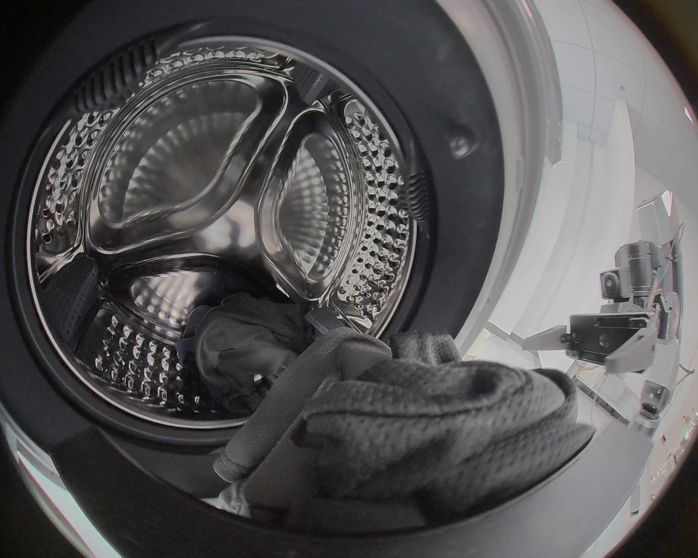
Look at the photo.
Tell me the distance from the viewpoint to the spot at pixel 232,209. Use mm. Approximately 234 mm.
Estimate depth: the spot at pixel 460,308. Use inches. Approximately 5.3 in.
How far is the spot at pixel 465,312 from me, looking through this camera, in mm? The camera is 131 mm from the spot at pixel 465,312.
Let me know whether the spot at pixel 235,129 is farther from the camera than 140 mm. yes
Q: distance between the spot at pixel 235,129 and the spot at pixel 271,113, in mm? ~58 mm
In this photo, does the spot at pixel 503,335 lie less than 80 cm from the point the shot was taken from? no
